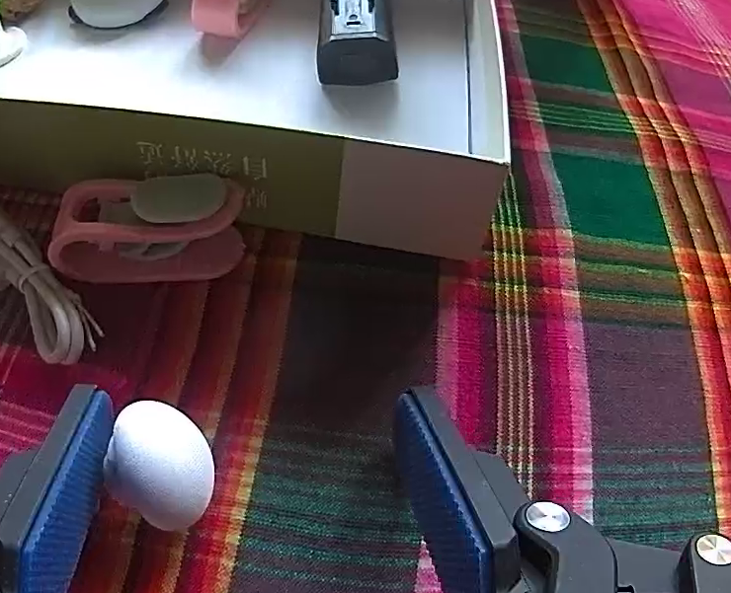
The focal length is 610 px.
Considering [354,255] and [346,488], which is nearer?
[346,488]

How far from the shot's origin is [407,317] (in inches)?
5.91

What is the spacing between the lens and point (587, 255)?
0.548 ft

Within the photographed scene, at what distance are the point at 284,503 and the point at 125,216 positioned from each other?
0.250 feet

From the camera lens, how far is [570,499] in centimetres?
12.7

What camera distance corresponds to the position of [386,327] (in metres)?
0.148

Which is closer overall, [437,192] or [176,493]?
[176,493]

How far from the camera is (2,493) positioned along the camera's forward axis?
7.6 cm

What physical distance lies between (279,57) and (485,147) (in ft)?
0.291

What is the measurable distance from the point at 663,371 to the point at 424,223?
0.076 metres

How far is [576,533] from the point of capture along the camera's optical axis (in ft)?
0.261

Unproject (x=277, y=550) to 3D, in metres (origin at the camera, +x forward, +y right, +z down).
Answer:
(0.115, -0.016, 0.052)

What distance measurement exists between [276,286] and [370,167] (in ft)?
0.128

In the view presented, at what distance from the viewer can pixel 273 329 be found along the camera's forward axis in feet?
0.473

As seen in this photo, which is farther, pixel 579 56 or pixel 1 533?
pixel 579 56

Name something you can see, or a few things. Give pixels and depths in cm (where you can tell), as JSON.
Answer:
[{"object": "white mushroom-shaped knob", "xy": [159, 465], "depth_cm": 10.1}, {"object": "white cable", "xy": [36, 290]}, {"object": "green-rimmed open box", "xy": [411, 186], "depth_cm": 13.9}, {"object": "pink-and-green clip", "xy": [154, 226], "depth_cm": 13.3}]

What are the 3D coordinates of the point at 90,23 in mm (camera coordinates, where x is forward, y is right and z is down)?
(207, -107, -110)

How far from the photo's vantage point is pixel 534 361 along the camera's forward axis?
146 millimetres
